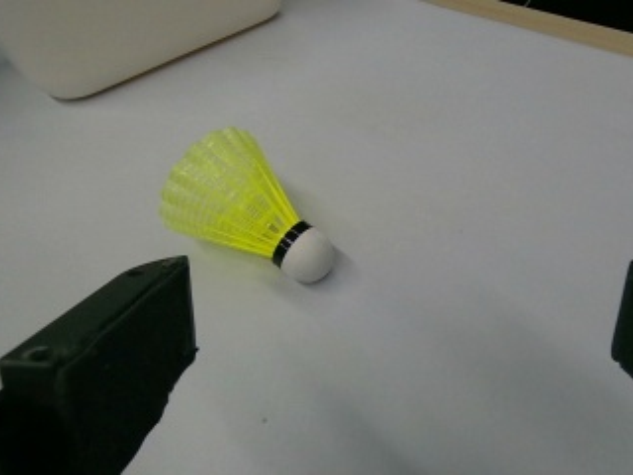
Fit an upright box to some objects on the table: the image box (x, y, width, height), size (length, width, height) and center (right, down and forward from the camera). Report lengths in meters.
1. yellow shuttlecock: [160, 129, 174, 154], [0.069, 0.054, 0.054], [-0.032, -0.005, 0.208] m

